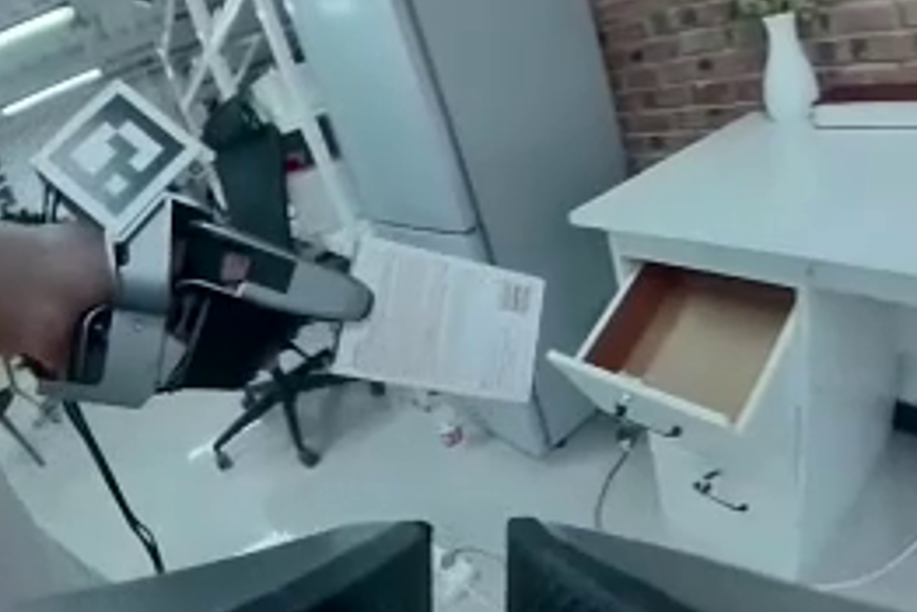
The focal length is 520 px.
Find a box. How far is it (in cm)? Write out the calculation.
Pixel: (449, 319)
Endpoints: (371, 308), (538, 346)
Apparent size = sqrt((538 - 371)^2 + (346 - 308)^2) = 171 px
True size ≈ 11.5 cm
Distance = focal length * true size / apparent size = 520 * 11.5 / 171 = 35.0 cm
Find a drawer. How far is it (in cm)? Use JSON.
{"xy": [705, 340], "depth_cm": 85.8}
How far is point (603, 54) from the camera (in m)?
1.46
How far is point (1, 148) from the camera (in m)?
4.62
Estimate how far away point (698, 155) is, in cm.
98.5
